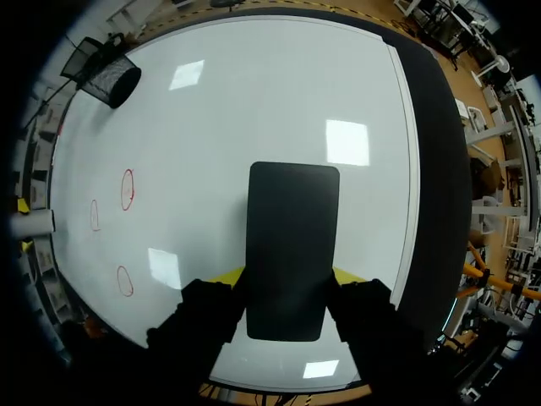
<question>Estimate the eraser's real width, not how big it looks in the image. Measure in millimeters. Format: JSON</question>
<answer>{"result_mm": 46}</answer>
